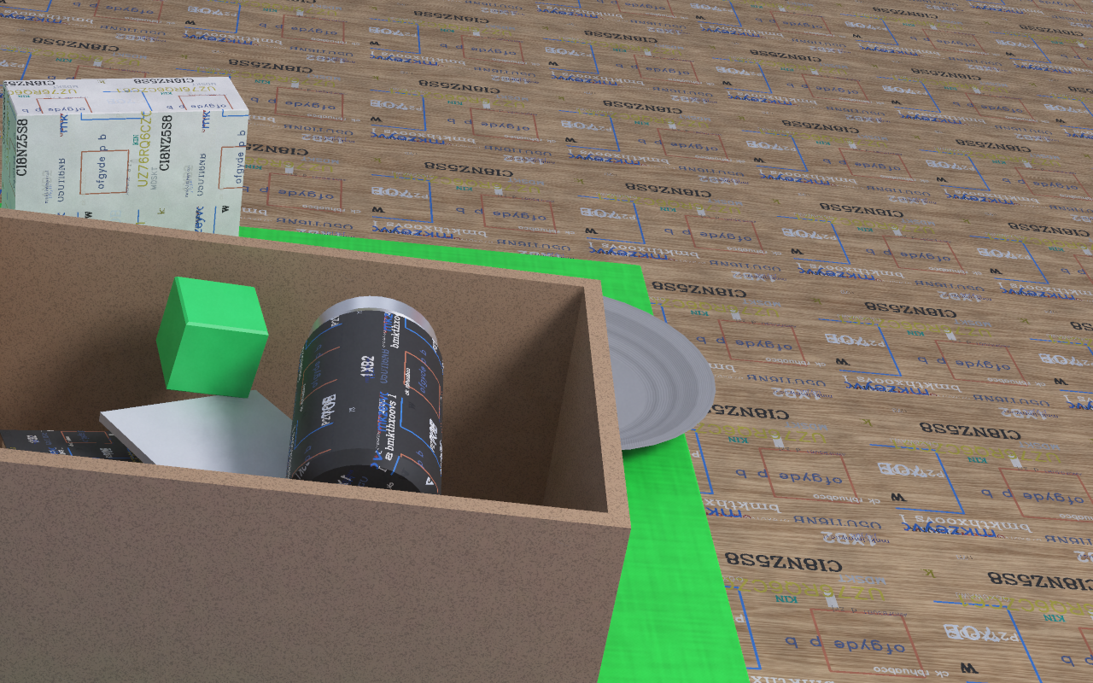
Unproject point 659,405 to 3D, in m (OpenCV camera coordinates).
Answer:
(0.088, 0.049, 1.481)

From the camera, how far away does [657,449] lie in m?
1.441

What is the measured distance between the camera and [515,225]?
320.7 centimetres

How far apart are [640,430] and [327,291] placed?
352 mm

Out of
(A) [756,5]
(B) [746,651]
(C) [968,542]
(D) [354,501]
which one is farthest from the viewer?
(A) [756,5]

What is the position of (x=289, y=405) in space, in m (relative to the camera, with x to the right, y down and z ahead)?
(-0.164, 0.041, 1.216)

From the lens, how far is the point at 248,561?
969 mm

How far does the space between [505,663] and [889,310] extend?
2.235 meters

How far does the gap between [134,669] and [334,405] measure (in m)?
0.174

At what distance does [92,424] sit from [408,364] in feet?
0.921

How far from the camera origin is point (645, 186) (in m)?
3.419

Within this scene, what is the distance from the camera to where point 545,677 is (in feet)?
3.332

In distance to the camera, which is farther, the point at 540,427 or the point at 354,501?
the point at 540,427

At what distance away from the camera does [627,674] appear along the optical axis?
3.970 ft

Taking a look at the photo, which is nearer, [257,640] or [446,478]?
[257,640]

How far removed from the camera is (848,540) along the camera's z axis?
2.562 m

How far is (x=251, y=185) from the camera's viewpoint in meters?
3.182
